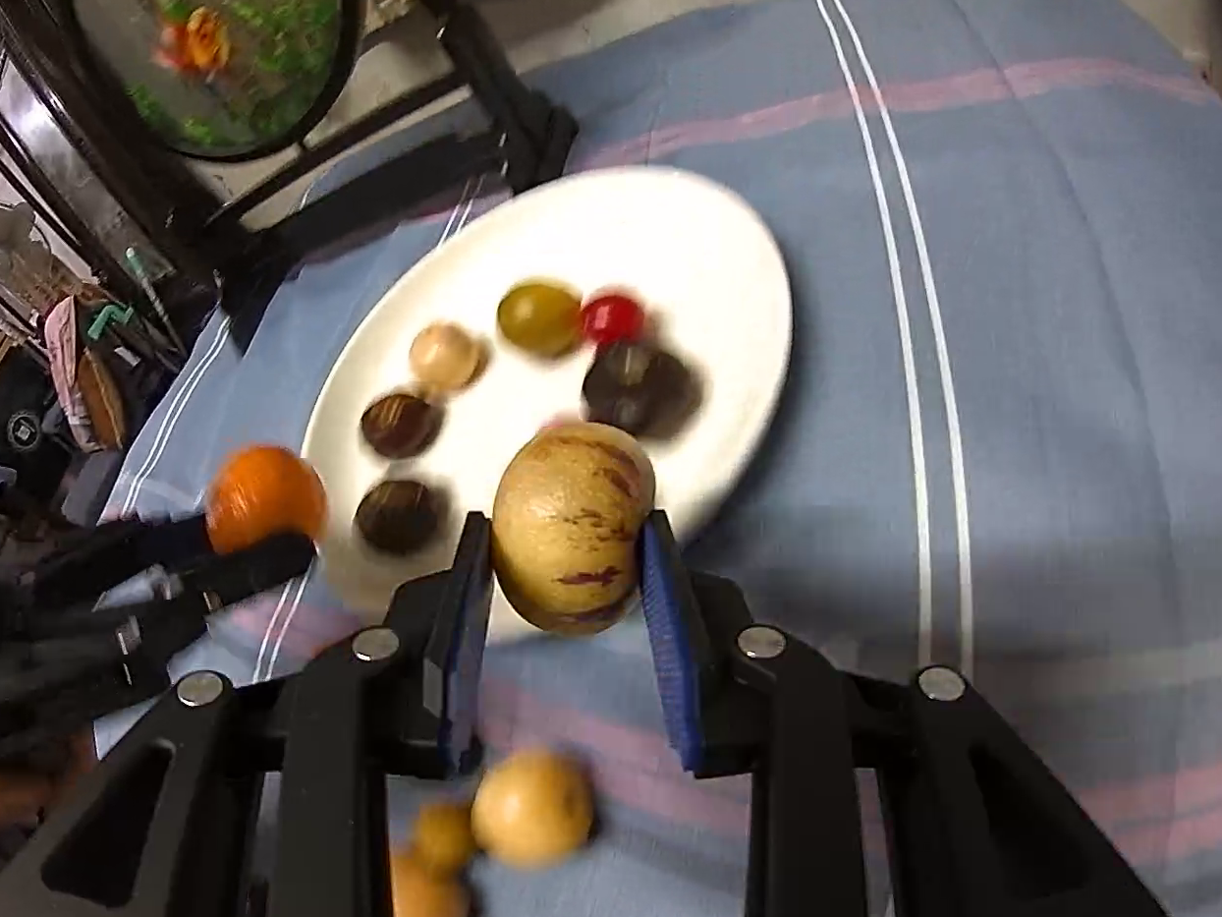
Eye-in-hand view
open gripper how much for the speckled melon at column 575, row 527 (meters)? 0.029 m.
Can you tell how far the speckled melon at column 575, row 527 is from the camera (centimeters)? 10.8 cm.
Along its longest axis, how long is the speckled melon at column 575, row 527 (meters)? 0.044 m.
